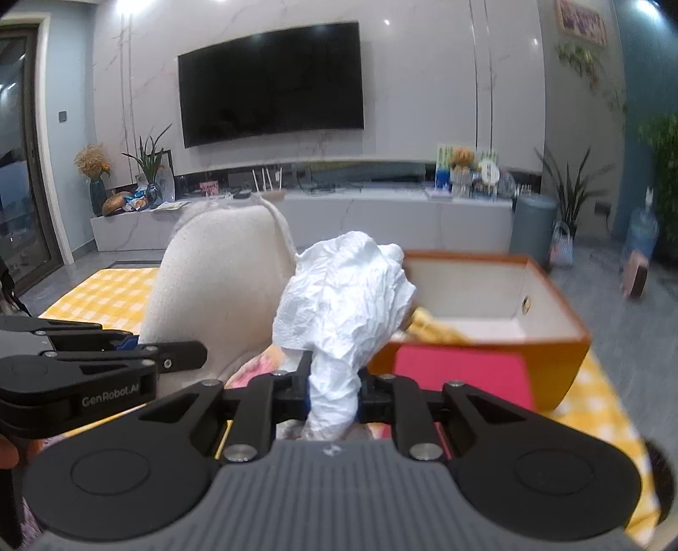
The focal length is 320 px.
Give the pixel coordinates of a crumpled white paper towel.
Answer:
(344, 297)

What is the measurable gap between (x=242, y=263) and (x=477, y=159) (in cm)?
185.2

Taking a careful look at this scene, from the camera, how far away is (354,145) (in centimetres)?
176.1

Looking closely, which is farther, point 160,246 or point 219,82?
point 160,246

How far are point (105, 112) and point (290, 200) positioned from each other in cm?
190.2

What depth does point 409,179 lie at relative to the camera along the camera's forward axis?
5.995 ft

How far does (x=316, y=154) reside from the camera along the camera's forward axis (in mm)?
1820

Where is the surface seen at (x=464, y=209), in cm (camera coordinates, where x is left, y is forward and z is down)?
(-69.8, 160.9, -43.1)

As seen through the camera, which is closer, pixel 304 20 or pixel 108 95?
pixel 304 20

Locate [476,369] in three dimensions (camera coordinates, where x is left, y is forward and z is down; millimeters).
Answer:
(-114, 237, 67)

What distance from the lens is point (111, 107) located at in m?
1.76

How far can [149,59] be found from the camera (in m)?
1.56

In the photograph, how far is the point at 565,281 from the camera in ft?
4.47

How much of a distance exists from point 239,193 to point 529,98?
1.93 m

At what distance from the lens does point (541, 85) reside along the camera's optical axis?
1.34 m

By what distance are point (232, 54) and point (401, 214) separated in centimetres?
142.4

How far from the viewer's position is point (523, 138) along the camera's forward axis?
153.9 centimetres

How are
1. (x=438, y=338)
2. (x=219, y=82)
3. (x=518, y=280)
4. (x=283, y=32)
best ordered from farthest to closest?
(x=219, y=82)
(x=283, y=32)
(x=518, y=280)
(x=438, y=338)

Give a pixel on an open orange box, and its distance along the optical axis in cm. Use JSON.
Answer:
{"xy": [550, 364], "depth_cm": 26.8}
